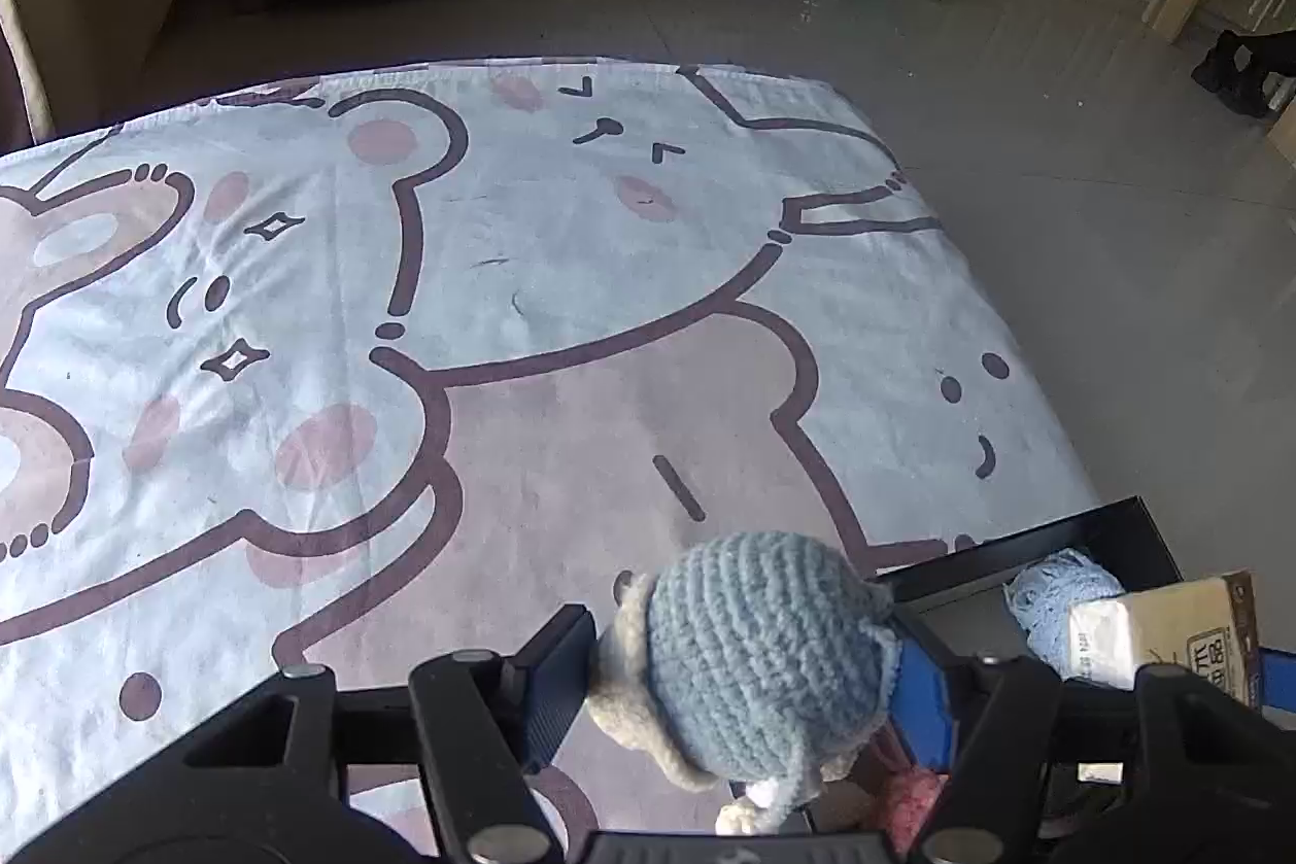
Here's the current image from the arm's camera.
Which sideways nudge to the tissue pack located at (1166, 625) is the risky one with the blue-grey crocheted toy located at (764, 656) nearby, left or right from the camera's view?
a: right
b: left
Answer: b
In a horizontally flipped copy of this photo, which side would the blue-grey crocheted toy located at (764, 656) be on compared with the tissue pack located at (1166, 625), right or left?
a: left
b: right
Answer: b
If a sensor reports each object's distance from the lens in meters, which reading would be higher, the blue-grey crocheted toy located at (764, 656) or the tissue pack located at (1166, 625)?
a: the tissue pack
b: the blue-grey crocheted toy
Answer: a
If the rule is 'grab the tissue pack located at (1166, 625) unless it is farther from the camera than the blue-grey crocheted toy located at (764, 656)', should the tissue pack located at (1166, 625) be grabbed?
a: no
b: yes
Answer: a
